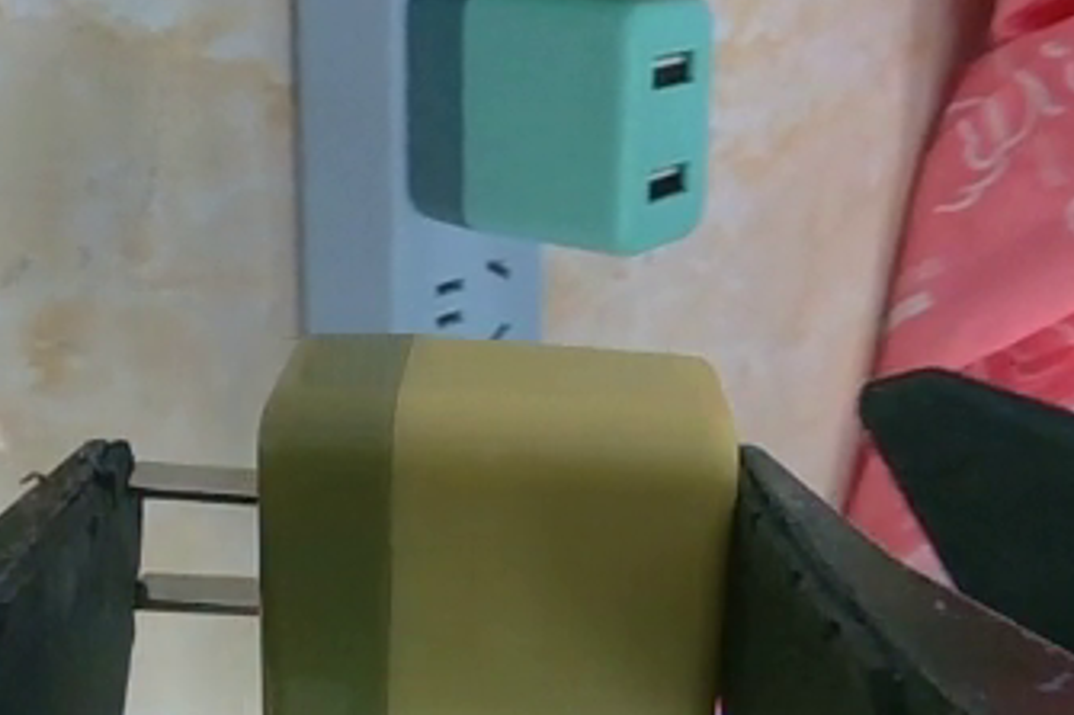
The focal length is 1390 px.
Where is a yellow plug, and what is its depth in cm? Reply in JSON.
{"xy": [498, 479], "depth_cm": 12.5}
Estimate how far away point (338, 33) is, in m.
0.243
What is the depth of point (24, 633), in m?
0.099
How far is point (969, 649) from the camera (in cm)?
9.0
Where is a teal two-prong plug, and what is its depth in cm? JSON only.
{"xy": [556, 72], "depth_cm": 21.6}
